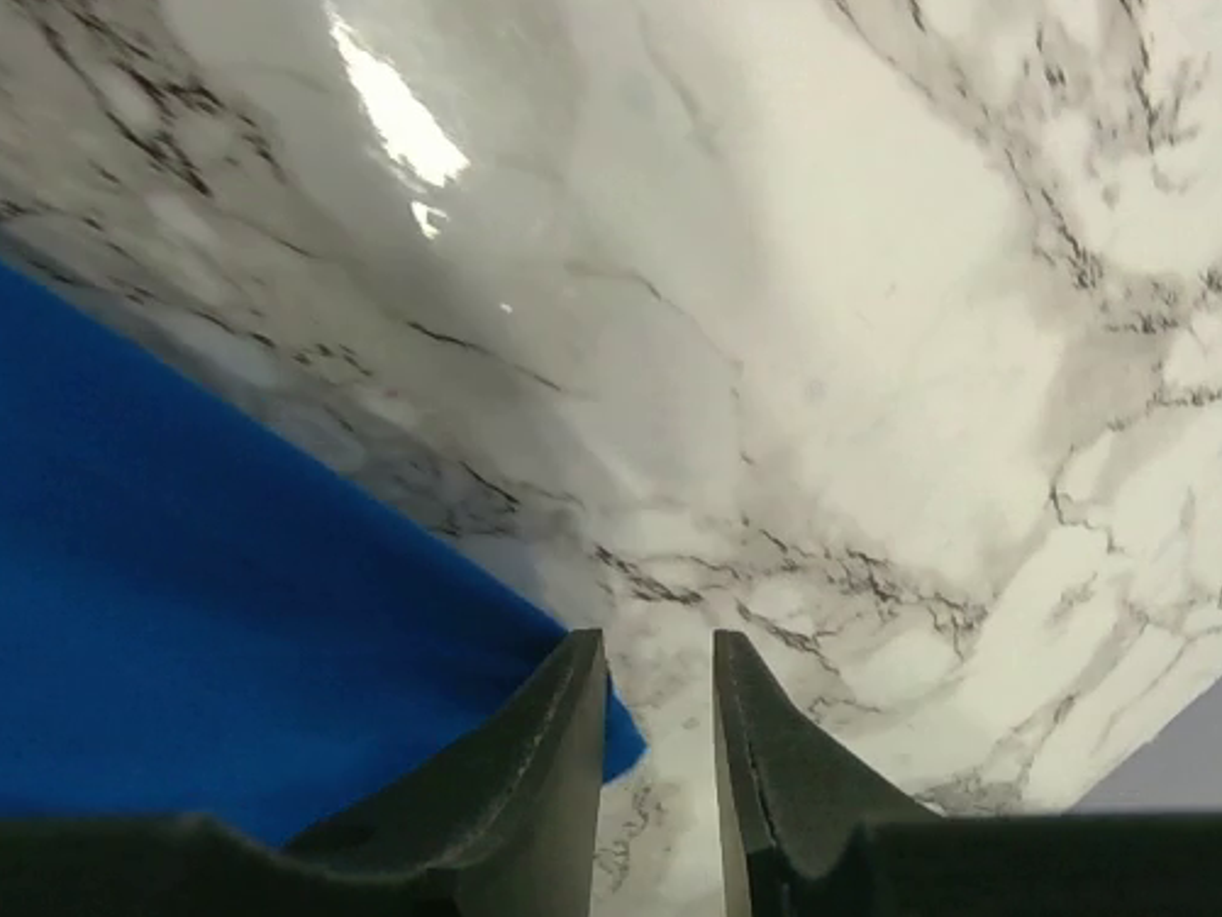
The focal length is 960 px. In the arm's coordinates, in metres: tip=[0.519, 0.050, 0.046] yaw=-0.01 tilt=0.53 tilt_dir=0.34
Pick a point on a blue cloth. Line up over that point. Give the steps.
Blue cloth: pixel (167, 618)
Going straight down, the gripper lands at: (587, 553)
Offset right in the image ≈ -0.060 m
Offset up in the image ≈ 0.026 m (as if seen from straight overhead; perspective puts the point's pixel below the landing spot)
Image right, in the arm's axes = (cos(yaw), sin(yaw)) = (cos(-0.01), sin(-0.01)) = (1.000, -0.010)
Image up, in the arm's axes = (-sin(yaw), cos(yaw)) = (0.010, 1.000)
Move = offset right * image right + offset up * image up = -0.060 * (1.000, -0.010) + 0.026 * (0.010, 1.000) = (-0.060, 0.027) m
New position = tip + move = (0.519, 0.050) + (-0.060, 0.027) = (0.459, 0.077) m
Length of the move = sqrt((-0.060)^2 + 0.027^2) = 0.066 m
Lined up to begin with (within 0.02 m)? 0.066 >= 0.02, so no
